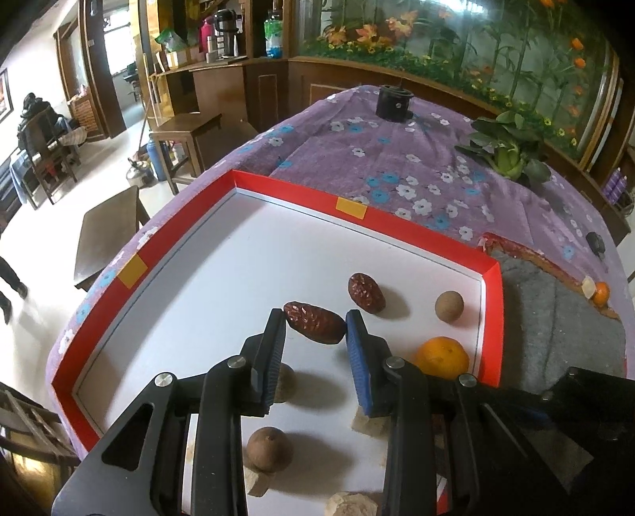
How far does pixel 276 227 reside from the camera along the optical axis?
20.7 cm

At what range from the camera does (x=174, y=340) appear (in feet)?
0.462

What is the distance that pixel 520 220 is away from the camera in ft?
0.808

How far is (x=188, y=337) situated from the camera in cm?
14.3

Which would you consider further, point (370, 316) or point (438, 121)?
point (438, 121)

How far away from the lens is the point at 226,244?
0.193m

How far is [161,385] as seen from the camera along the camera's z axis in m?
0.061

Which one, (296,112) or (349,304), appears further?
(296,112)

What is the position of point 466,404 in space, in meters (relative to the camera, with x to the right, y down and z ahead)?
(0.047, 0.045, 0.054)

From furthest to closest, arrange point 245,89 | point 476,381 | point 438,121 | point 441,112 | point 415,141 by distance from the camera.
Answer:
point 245,89
point 441,112
point 438,121
point 415,141
point 476,381

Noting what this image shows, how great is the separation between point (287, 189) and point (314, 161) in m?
0.093

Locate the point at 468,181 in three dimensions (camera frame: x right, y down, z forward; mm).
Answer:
(219, -110, 284)

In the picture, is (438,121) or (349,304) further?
(438,121)

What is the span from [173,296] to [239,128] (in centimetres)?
120.0

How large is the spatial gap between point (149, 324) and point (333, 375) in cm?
13.5

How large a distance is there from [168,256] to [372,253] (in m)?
0.170

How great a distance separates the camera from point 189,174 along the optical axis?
143.8 centimetres

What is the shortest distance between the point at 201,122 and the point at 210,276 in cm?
124.5

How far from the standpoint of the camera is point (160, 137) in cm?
104.9

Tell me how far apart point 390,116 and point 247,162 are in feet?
0.966

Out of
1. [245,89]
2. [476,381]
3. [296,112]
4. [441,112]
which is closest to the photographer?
[476,381]

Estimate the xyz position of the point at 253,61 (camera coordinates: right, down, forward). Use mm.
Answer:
(-330, -1073, 977)

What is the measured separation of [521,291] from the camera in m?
0.175
